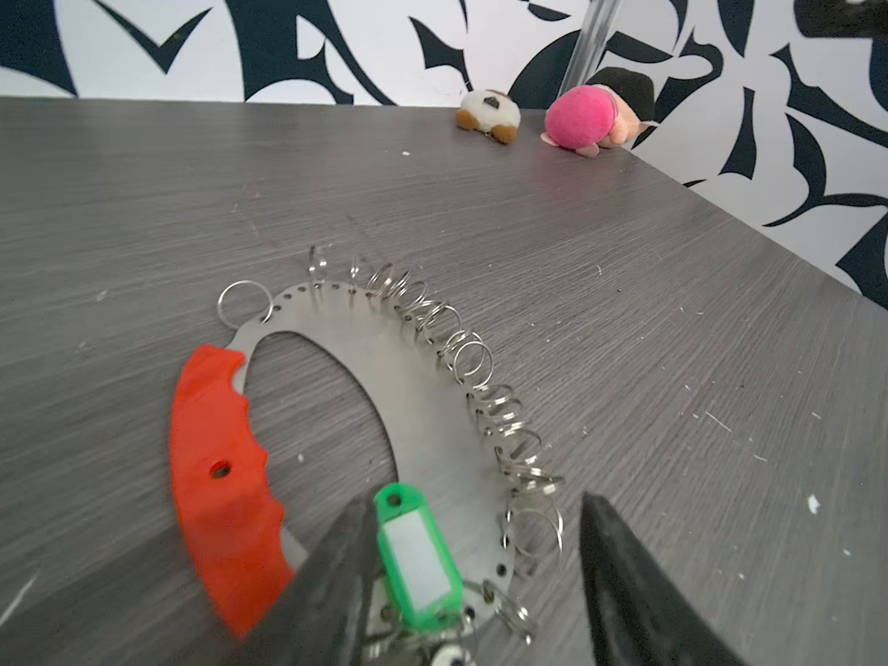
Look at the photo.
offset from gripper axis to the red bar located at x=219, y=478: 9 centimeters to the left, 3 centimeters down
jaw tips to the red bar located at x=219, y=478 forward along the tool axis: 4 centimeters
